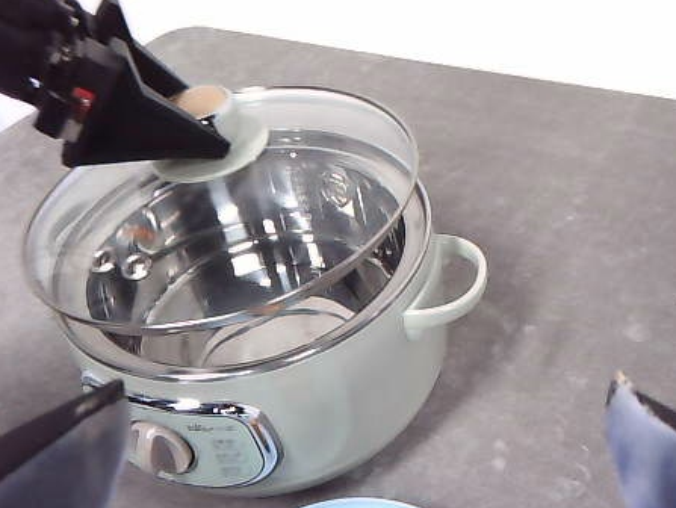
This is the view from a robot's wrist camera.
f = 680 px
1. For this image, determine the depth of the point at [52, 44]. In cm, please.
The point at [52, 44] lies at roughly 34.9 centimetres from the camera.
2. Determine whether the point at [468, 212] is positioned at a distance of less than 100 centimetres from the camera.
Yes.
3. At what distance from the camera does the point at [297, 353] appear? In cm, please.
The camera sees the point at [297, 353] at a depth of 34.7 centimetres.
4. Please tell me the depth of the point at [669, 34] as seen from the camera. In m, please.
From the lens, the point at [669, 34] is about 0.678 metres away.
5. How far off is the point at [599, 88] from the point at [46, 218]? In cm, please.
A straight line from the point at [46, 218] to the point at [599, 88] would be 58.8 centimetres long.
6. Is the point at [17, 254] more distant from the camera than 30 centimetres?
Yes.
